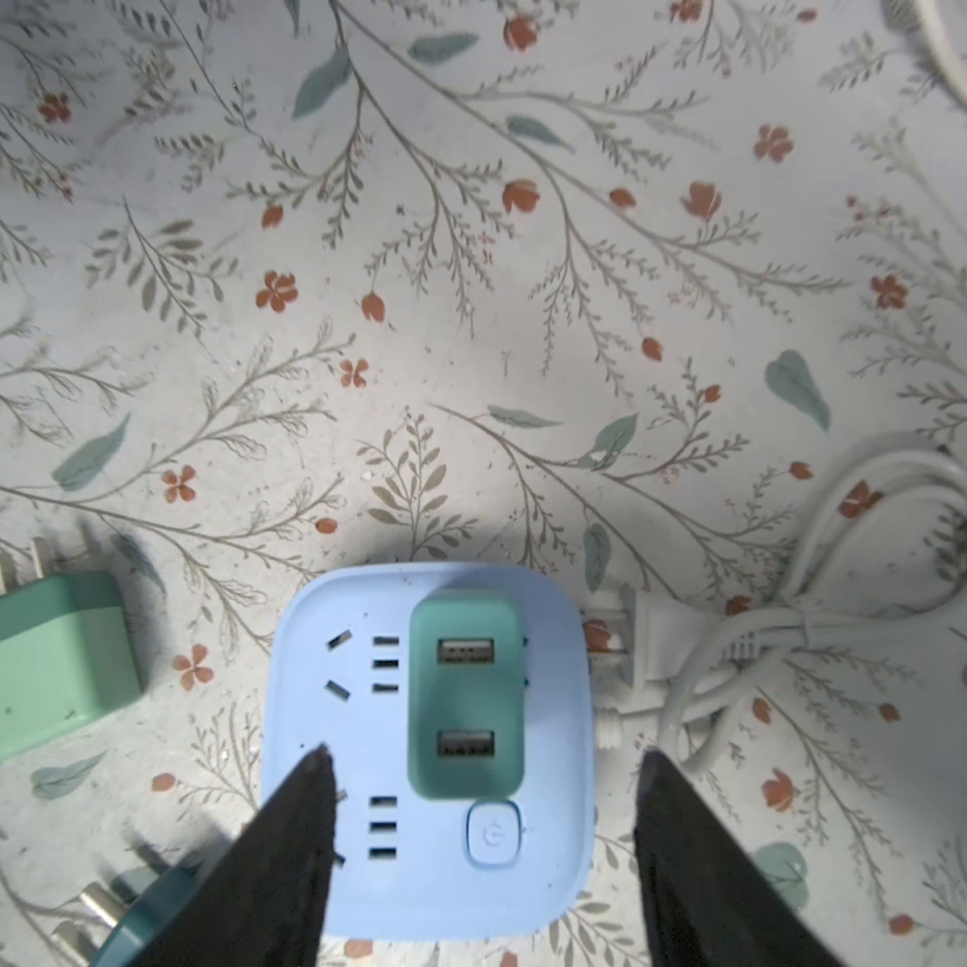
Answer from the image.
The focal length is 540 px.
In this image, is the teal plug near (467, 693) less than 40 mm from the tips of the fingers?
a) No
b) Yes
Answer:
b
